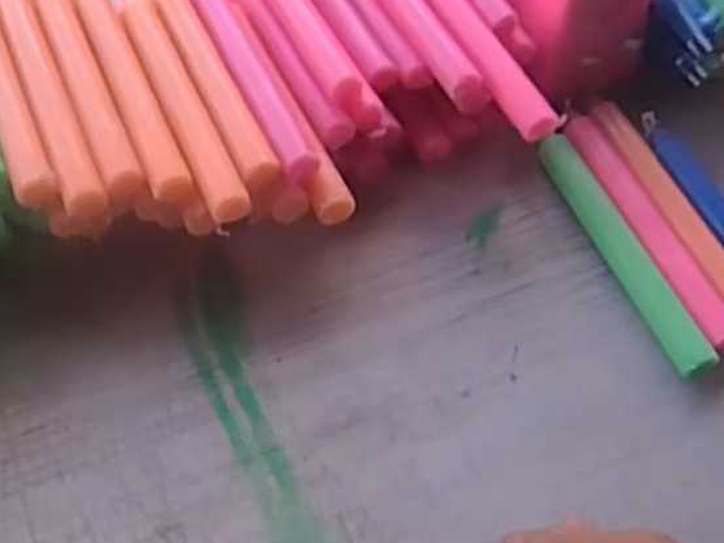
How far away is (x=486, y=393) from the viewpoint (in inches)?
17.45

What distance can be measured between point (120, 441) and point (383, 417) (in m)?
0.12

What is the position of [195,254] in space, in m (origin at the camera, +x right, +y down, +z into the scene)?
(-0.087, -0.009, 0.480)

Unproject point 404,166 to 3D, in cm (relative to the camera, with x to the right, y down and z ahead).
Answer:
(2.4, -6.0, 52.6)

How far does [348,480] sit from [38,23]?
288mm

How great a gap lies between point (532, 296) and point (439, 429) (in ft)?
0.30

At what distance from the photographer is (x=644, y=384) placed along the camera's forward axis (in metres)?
0.45

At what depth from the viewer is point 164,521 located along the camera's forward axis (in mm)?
405

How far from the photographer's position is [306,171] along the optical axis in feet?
1.45

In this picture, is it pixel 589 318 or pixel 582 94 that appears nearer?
pixel 589 318

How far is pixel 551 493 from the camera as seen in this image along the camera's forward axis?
0.42 meters

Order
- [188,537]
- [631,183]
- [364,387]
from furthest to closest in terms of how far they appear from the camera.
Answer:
[631,183], [364,387], [188,537]

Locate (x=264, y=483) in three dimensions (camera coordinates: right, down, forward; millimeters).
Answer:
(-44, 95, 415)

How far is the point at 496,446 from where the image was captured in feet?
1.41

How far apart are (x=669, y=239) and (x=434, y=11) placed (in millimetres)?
175

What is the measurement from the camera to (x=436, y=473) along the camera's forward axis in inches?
16.57

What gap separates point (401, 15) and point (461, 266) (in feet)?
0.47

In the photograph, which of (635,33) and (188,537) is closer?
(188,537)

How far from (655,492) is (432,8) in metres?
0.27

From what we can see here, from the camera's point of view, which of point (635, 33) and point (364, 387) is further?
point (635, 33)

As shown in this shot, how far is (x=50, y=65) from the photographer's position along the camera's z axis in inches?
18.43

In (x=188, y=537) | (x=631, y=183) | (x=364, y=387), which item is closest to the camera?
(x=188, y=537)

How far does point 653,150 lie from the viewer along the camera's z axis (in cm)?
51.5
